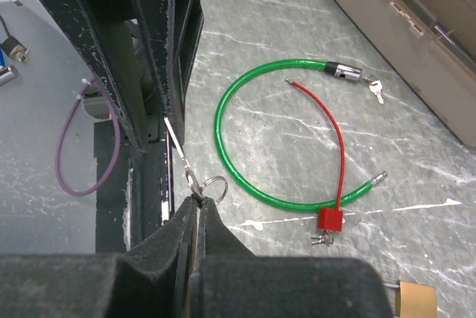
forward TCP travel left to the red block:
0.14 m.
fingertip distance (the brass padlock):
0.41 m.
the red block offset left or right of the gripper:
0.18 m right.
